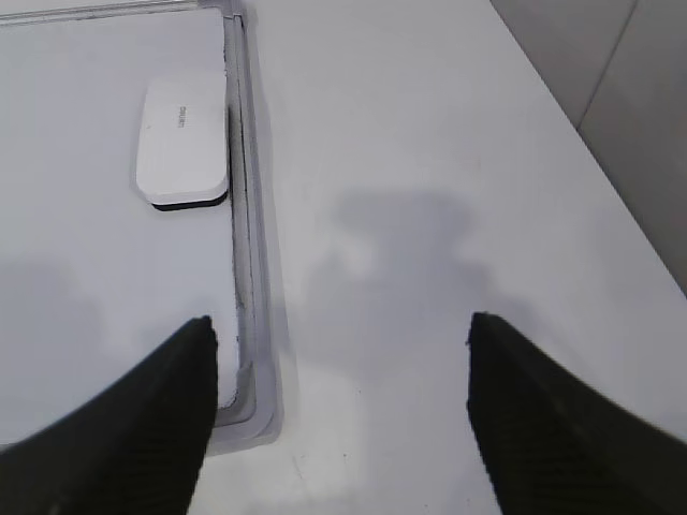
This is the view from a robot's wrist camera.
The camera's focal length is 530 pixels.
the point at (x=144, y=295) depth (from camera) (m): 0.33
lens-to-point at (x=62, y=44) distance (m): 0.49
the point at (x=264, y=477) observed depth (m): 0.27
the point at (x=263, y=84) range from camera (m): 0.46
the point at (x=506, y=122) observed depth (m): 0.44
